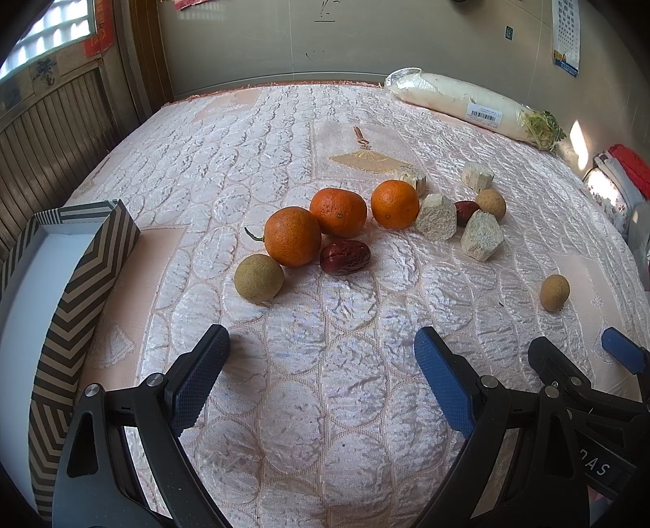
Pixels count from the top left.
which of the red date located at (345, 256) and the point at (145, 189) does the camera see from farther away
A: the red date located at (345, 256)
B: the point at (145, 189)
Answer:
B
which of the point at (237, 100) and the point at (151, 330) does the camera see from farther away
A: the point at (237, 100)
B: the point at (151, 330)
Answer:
A
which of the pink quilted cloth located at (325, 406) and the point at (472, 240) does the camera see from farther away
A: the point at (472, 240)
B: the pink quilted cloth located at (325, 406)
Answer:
A
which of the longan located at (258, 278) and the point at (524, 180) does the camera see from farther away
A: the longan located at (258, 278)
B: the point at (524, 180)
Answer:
B
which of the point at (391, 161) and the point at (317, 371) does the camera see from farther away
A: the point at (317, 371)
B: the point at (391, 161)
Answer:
B
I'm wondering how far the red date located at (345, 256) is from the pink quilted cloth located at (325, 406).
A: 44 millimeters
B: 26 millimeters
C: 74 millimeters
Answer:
C
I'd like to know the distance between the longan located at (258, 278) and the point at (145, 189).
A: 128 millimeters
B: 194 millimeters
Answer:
B
